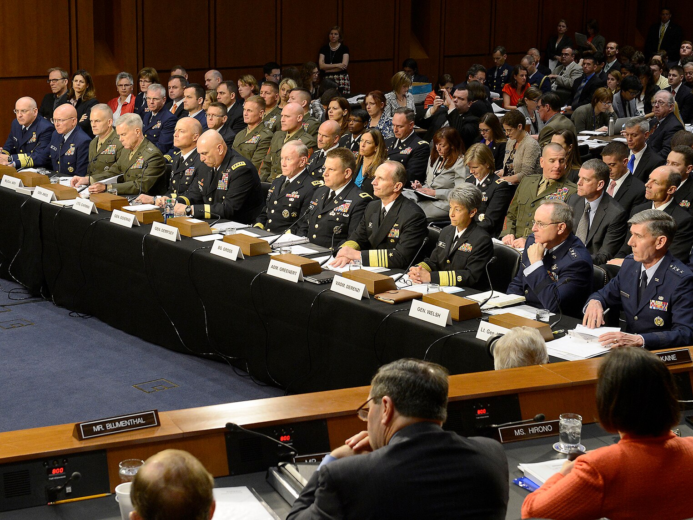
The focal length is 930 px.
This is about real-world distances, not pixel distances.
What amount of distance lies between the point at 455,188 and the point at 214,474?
111 inches

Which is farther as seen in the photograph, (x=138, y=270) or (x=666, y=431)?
(x=138, y=270)

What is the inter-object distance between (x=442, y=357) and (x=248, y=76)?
686 cm

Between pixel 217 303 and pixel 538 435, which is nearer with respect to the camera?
pixel 538 435

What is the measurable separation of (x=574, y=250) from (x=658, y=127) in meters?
4.05

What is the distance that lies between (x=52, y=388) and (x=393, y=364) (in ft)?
10.6

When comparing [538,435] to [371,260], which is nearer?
[538,435]

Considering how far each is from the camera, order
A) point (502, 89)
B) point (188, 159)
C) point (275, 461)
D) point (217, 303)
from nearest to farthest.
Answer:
point (275, 461), point (217, 303), point (188, 159), point (502, 89)

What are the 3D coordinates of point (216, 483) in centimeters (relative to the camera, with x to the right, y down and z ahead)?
(-34, 58, 241)

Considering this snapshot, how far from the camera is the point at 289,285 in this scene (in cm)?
461

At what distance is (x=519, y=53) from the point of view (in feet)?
51.9

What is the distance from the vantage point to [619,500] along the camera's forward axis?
6.51 feet

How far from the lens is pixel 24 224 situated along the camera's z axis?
255 inches

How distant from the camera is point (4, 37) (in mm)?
10479

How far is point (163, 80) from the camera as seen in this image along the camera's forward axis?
38.6 ft

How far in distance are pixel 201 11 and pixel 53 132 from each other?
4.73m

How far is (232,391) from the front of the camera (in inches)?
190

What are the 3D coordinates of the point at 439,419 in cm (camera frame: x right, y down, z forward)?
(20, 34, 202)

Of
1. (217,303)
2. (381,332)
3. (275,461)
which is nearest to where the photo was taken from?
(275,461)

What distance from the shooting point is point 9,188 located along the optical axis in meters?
6.69

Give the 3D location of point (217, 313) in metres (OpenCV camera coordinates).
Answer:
(-0.70, 0.29, 5.11)

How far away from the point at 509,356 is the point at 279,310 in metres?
1.80

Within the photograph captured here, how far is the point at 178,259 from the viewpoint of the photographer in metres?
5.24
